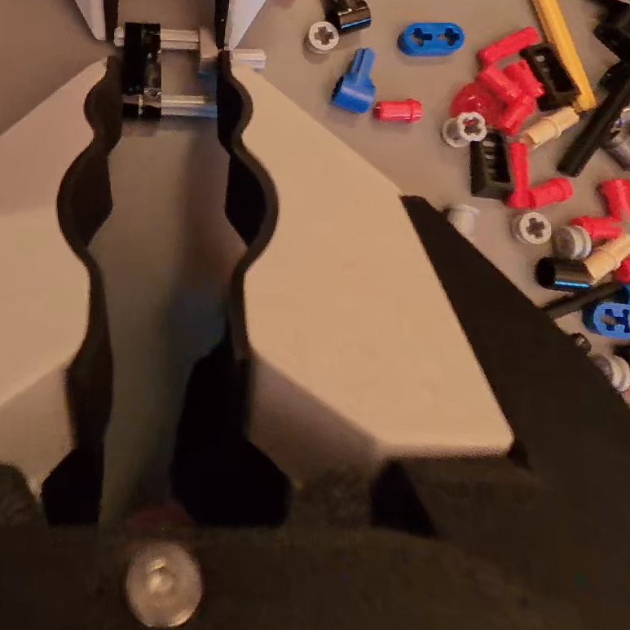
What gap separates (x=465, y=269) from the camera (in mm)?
90

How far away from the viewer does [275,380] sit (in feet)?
0.246

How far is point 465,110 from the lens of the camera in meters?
0.163

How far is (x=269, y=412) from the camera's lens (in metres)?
0.078

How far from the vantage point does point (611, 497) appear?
0.073m

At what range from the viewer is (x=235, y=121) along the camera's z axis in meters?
0.119
